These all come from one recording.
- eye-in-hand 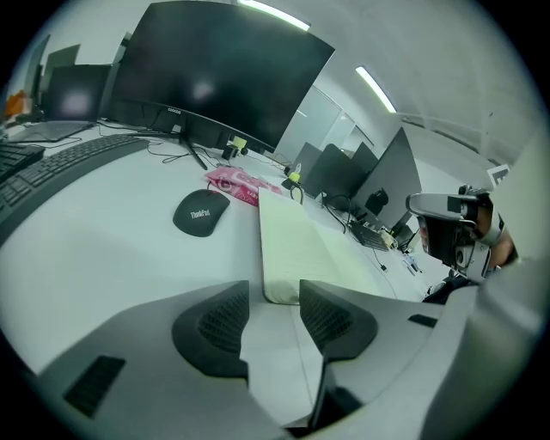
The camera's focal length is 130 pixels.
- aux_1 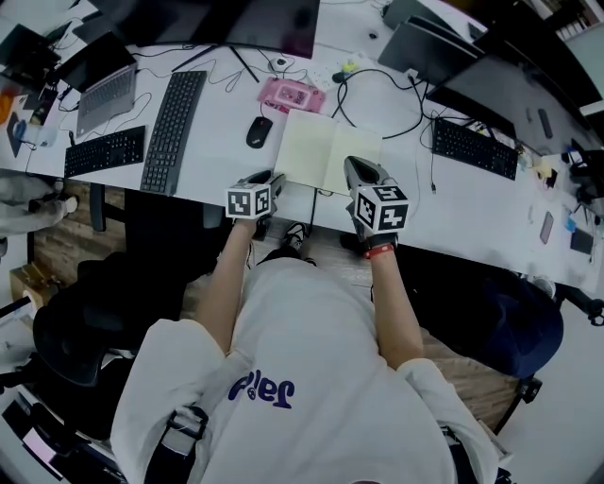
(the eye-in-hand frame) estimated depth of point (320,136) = 2750mm.
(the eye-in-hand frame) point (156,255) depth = 99mm.
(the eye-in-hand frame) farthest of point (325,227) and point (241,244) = Point (325,227).
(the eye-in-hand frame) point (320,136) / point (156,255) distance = 3524mm.
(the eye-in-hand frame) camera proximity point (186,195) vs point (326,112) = Point (186,195).
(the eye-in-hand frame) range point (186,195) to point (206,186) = 60mm.
